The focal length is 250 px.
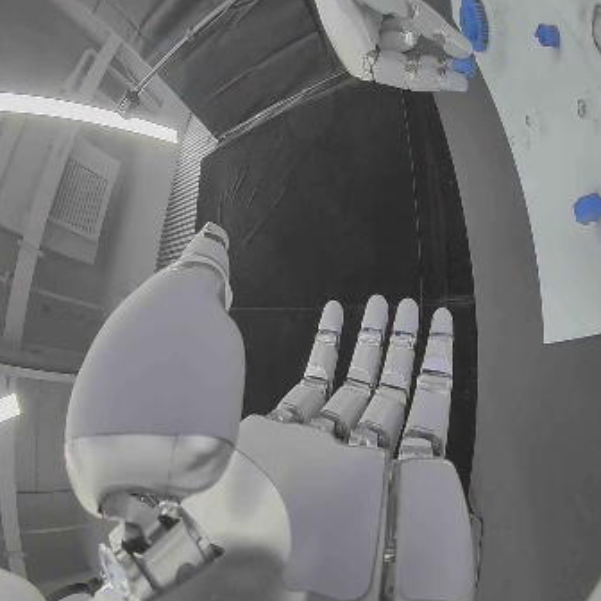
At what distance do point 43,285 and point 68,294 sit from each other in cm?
23.7

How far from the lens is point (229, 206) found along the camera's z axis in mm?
1183

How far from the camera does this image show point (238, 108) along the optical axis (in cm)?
114.6

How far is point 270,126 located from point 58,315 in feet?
6.874

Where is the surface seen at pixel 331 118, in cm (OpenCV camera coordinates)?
(15.1, -60.6, 92.1)

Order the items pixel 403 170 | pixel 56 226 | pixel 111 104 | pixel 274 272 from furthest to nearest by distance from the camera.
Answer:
pixel 111 104 > pixel 56 226 > pixel 274 272 > pixel 403 170

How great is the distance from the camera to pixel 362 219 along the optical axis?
811 mm

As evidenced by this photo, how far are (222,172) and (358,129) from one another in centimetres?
79.4

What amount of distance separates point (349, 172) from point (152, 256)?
171.6 centimetres

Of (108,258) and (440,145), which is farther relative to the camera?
(108,258)

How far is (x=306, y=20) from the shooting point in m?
0.766

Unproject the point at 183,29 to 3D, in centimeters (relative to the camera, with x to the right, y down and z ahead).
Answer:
(-47.2, -95.9, 72.3)

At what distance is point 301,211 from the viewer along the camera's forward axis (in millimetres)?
942

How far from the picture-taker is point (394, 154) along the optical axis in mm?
768

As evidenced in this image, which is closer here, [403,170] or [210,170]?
[403,170]

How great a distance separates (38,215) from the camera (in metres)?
1.004

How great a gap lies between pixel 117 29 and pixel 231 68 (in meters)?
0.597

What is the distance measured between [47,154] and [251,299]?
178.2cm

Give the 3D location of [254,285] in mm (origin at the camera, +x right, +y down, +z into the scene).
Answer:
(-192, -53, 1017)

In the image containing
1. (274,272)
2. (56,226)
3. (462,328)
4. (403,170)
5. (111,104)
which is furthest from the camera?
(111,104)

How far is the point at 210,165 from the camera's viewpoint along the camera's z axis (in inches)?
53.16

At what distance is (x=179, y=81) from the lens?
37.60 inches

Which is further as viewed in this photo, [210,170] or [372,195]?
[210,170]
